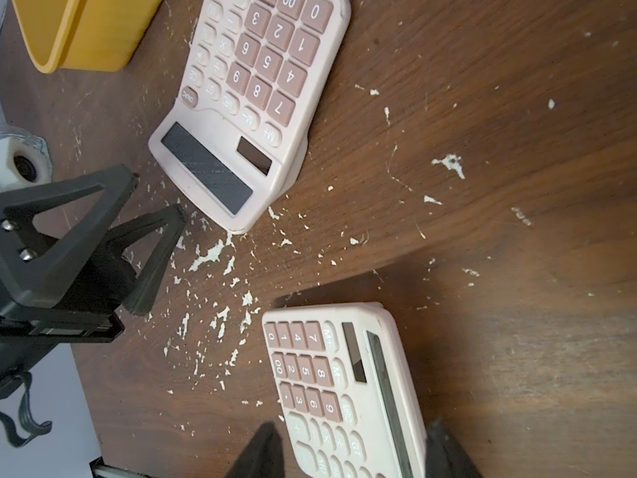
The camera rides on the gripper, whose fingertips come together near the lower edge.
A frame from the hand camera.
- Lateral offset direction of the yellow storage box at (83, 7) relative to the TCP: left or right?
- Left.
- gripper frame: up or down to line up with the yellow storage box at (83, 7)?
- Up.
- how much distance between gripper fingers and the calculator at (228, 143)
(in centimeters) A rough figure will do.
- Roughly 20 centimeters.
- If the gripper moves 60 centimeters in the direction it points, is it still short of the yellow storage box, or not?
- No.
